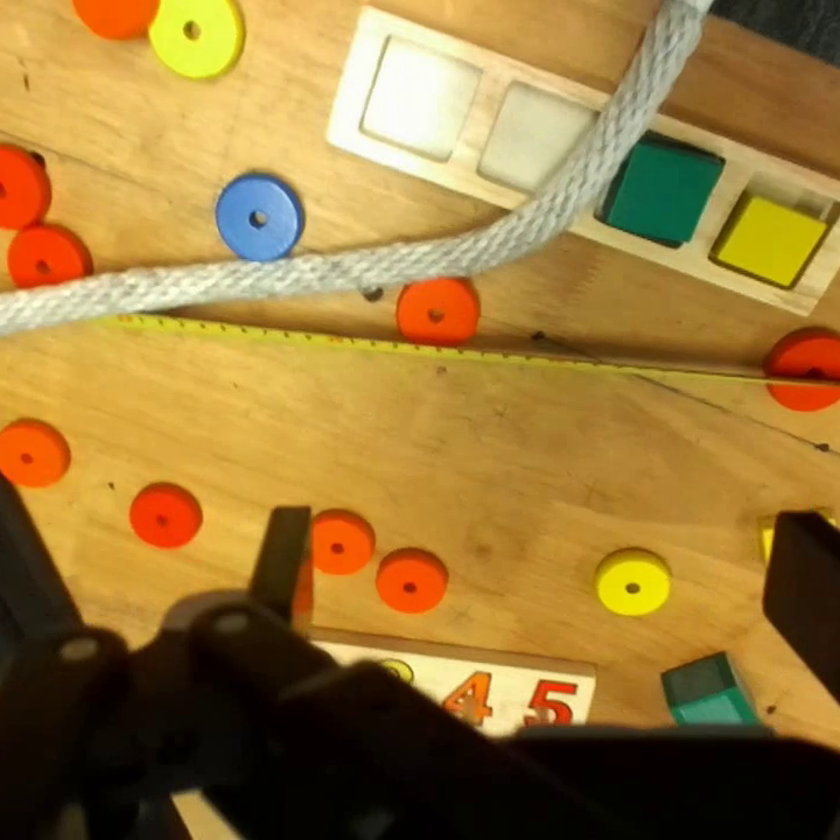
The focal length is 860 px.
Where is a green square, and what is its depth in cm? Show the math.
Pixel: (662, 189)
Edge pixels: (618, 171), (704, 208)
Span in the image = √((704 − 618)² + (208 − 171)²) = 94 px
Real span ≈ 3.6 cm
Depth = focal length × real span / span in the image = 860 × 3.6 / 94 = 32.9 cm
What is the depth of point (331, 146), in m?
0.358
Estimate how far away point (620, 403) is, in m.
0.399
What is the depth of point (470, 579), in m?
0.455
